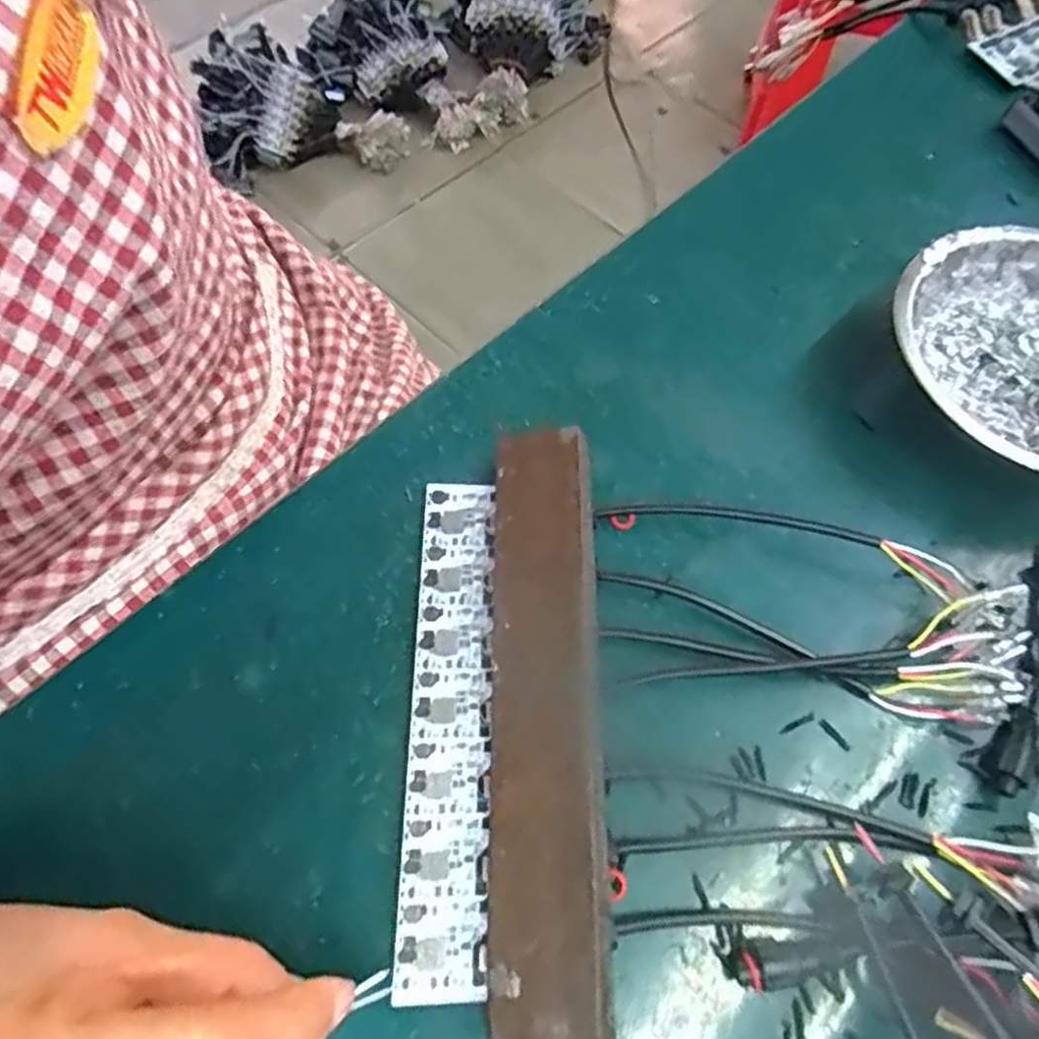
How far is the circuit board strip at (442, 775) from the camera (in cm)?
26.3
